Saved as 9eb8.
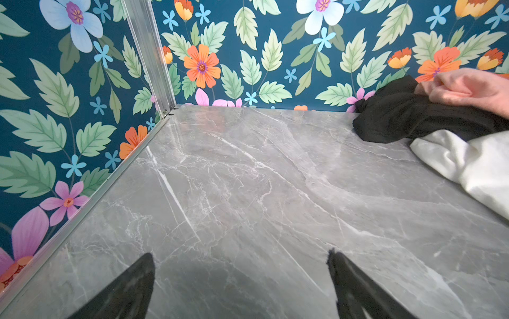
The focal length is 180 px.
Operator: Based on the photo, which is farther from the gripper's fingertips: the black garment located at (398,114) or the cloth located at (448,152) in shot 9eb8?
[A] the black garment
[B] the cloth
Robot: [A] the black garment
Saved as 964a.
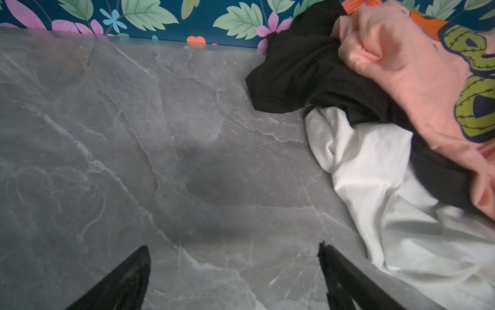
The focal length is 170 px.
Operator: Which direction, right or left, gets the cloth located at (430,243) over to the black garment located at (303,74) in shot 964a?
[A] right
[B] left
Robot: [B] left
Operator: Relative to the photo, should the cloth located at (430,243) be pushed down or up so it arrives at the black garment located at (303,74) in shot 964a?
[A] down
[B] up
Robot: [B] up
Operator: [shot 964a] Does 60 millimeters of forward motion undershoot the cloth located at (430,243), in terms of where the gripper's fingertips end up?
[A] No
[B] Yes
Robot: [A] No
